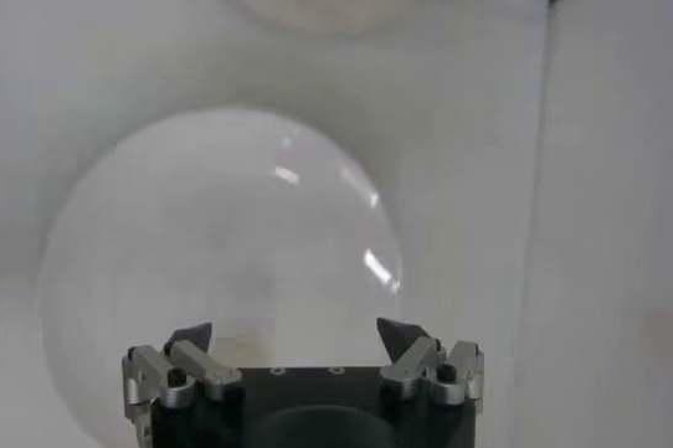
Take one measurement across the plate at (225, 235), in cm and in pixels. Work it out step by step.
Real span: about 30.0 cm
Edge pixels: (42, 323), (382, 203)
Span in the image = sqrt((382 - 42)^2 + (323 - 203)^2) = 361 px
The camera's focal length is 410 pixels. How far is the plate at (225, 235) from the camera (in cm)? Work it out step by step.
Distance = focal length * real span / span in the image = 410 * 30.0 / 361 = 34.1 cm
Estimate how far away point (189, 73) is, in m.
0.350
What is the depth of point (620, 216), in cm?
39.5
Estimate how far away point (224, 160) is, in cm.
34.4
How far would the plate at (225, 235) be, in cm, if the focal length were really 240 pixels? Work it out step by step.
Distance = focal length * real span / span in the image = 240 * 30.0 / 361 = 19.9 cm
